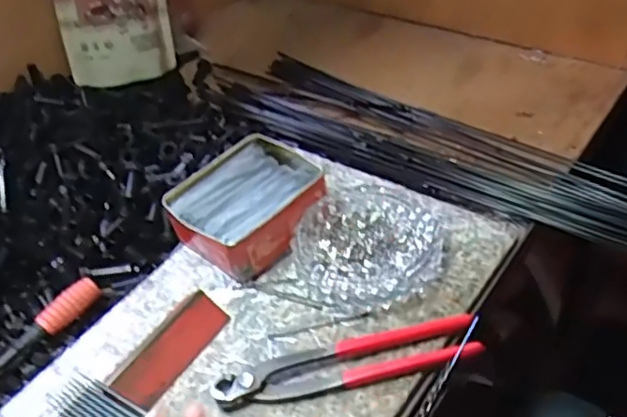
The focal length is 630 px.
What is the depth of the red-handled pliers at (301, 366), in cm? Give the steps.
Edges: (210, 389), (463, 332)
Actual size across the view ≈ 19.5 cm
Size in the image = √((463 − 210)² + (389 − 332)²) = 259 px
Distance = focal length × actual size / size in the image = 630 × 19.5 / 259 = 47.4 cm
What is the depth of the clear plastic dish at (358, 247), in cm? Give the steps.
Edges: (291, 248), (446, 248)
Actual size across the view ≈ 13.3 cm
Size in the image = 446 − 291 = 155 px
Distance = focal length × actual size / size in the image = 630 × 13.3 / 155 = 54.1 cm
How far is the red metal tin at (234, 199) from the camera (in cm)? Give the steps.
Edges: (283, 144), (202, 257)
Actual size across the view ≈ 12.7 cm
Size in the image = √((283 − 202)² + (257 − 144)²) = 139 px
Distance = focal length × actual size / size in the image = 630 × 12.7 / 139 = 57.6 cm
